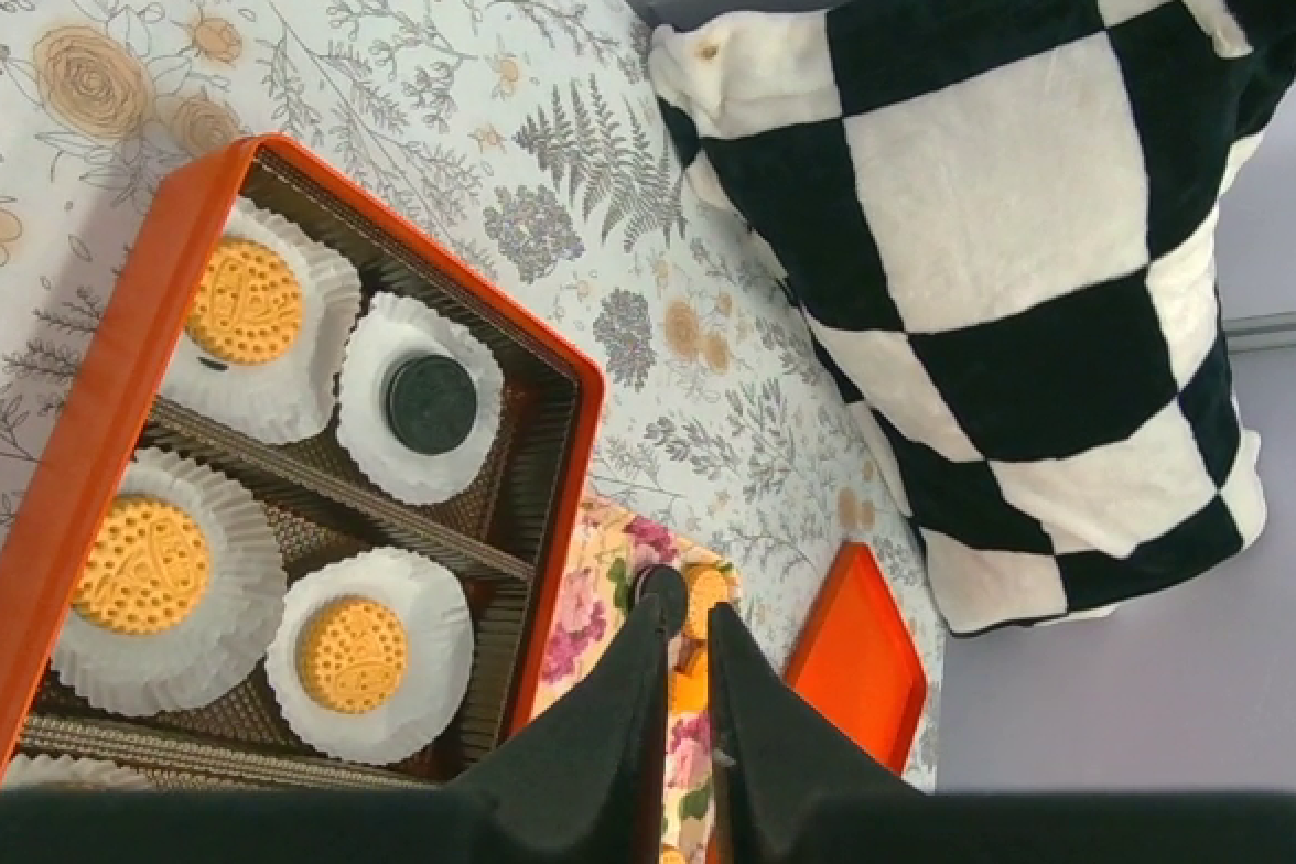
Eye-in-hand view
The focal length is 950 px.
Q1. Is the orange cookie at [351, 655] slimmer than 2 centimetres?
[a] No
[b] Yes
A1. a

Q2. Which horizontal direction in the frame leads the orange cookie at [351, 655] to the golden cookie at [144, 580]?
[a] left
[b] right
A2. a

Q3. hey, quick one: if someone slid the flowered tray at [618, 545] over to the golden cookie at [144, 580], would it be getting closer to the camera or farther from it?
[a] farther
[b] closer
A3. b

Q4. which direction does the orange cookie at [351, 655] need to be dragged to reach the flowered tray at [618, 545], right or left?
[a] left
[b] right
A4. b

